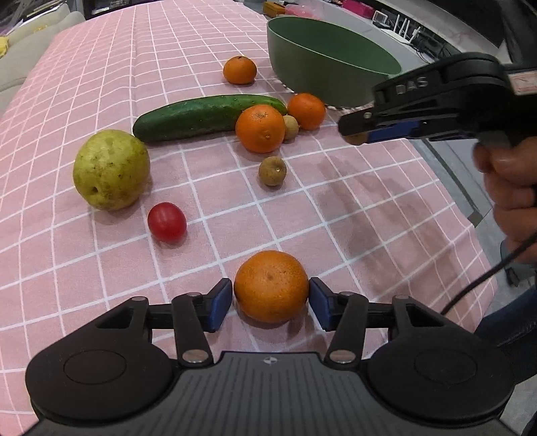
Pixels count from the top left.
Set the gripper width for the orange at x=271, y=286: how wide is it in metres? Just the number.
0.043
Judging by the image, how wide do you think the loose longan at x=272, y=171 is in metres? Just the number.
0.024
How far would I have to move to get from the yellow-green pear at x=111, y=169 to the red tomato at x=166, y=222 in a straight line in metres? Just the number.
0.056
Give the 3D distance separating the loose longan at x=272, y=171 and the cucumber at x=205, y=116. (in metres) Just the number.
0.086
What's the depth of the colander at x=322, y=67 in this frame in metres? Just the number.
0.234
